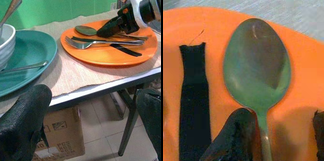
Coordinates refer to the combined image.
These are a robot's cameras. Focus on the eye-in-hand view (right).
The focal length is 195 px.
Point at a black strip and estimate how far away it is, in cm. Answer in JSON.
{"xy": [193, 111], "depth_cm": 10.6}
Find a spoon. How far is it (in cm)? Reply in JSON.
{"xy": [256, 72], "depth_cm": 11.5}
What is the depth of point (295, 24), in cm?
14.1
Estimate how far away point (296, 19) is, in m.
0.145
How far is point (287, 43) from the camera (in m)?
0.132
